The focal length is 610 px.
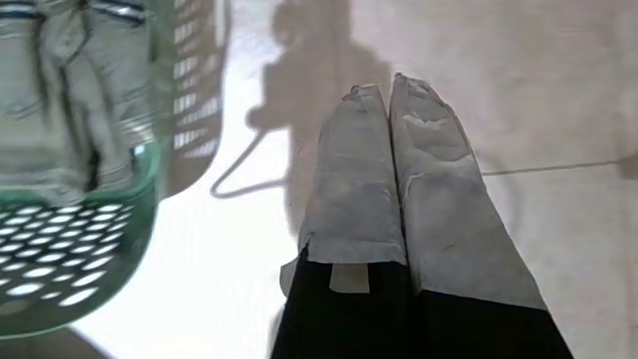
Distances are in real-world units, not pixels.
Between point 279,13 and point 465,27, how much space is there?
0.210 m

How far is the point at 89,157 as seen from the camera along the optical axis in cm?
58.4

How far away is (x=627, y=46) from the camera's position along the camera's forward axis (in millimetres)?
704

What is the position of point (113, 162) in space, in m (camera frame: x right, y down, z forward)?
(-0.197, -0.018, 0.595)

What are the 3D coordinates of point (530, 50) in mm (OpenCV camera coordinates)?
(243, -149, 687)

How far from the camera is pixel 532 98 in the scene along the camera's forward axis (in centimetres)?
69.3

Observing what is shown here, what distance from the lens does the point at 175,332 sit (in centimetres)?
67.4

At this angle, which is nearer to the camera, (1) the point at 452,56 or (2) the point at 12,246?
(2) the point at 12,246

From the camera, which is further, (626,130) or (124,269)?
(626,130)

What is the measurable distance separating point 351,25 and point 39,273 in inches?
15.78

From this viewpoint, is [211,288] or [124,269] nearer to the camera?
[124,269]

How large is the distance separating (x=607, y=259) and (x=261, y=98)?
17.90 inches

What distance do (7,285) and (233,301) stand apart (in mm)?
297

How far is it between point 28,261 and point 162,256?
8.54 inches

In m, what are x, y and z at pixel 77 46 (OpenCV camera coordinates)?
(-0.230, -0.127, 0.581)

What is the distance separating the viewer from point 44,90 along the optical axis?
1.867 ft

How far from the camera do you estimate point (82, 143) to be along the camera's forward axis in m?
0.580

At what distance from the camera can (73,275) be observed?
412 mm

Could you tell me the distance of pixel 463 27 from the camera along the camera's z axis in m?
0.675

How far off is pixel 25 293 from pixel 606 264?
631 mm

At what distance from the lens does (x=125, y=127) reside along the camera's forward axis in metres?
0.602
